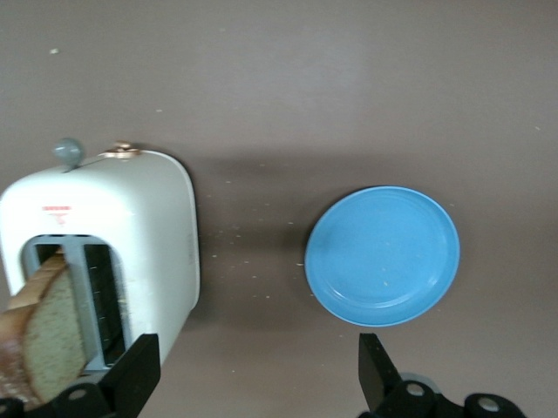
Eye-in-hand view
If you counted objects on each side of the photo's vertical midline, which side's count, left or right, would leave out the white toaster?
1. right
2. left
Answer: 1
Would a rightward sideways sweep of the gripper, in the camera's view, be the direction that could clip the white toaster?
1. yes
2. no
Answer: 2
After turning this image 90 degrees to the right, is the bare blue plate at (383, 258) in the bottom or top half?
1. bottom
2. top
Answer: 1
